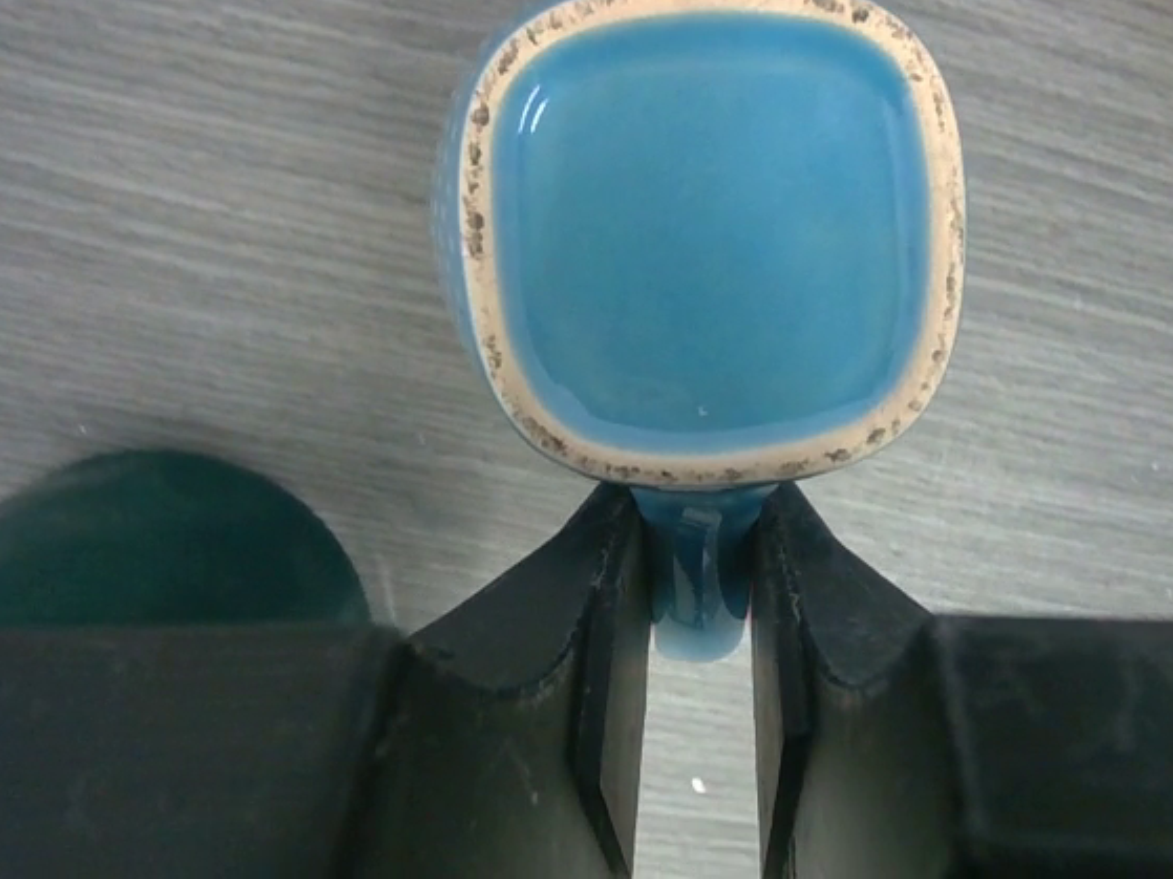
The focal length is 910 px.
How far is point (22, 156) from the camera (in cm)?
17.6
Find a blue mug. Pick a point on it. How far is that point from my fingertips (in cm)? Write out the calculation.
Where the fingertips would meet: at (696, 490), depth ~ 14.9 cm
Blue mug: at (701, 170), depth ~ 8.6 cm
Ahead = object depth - fingertip depth = 8.6 - 14.9 = -6.3 cm
Right of the fingertips ~ 0.2 cm
Down from the fingertips ~ -3.8 cm
Total distance = sqrt(ahead**2 + right**2 + down**2) = sqrt((-6.3)**2 + 0.2**2 + (-3.8)**2) = 7.4 cm
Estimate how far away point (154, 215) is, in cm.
18.1
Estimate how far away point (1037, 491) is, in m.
0.21
